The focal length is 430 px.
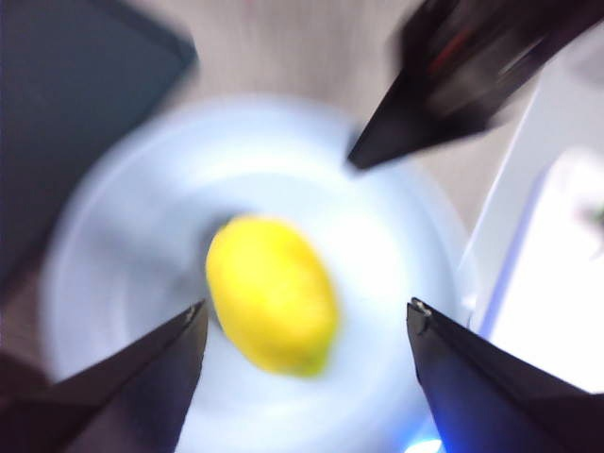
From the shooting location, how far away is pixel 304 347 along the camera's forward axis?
20.1 centimetres

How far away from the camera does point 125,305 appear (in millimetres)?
260

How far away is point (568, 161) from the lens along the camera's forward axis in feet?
1.191

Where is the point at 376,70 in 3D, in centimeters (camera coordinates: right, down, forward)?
(5.7, -13.4, 36.7)

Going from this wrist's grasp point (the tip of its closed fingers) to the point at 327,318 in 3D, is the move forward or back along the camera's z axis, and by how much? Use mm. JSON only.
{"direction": "forward", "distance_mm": 75}

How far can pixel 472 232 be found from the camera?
0.328 m

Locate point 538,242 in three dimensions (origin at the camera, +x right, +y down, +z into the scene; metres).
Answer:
(0.178, 0.012, 0.334)

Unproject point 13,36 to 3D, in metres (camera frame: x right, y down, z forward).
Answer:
(-0.221, -0.143, 0.319)

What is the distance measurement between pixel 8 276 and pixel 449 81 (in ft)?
0.897

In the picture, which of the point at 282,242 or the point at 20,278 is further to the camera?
the point at 20,278

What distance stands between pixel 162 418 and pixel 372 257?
214 mm

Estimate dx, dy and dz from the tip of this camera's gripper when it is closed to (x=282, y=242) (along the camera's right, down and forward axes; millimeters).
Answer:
(-13, -19, 84)

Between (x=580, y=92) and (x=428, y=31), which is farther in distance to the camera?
(x=580, y=92)

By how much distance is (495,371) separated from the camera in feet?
0.286

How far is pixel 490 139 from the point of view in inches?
14.09

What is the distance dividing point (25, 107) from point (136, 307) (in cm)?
17.1

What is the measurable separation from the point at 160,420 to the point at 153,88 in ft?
0.943

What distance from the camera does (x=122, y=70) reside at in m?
0.324

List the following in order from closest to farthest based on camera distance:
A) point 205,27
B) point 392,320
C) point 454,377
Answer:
point 454,377
point 392,320
point 205,27

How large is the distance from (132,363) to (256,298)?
10.9 cm

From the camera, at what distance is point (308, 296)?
0.205m

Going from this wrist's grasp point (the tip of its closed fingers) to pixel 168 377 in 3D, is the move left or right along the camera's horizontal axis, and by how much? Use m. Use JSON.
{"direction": "left", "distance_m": 0.030}

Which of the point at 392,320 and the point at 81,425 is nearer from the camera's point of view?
the point at 81,425

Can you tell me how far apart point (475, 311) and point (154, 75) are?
295mm

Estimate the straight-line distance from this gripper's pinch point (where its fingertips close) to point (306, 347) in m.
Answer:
0.075

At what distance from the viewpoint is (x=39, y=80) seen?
312 millimetres

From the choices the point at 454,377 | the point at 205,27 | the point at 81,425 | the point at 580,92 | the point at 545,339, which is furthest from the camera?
the point at 580,92
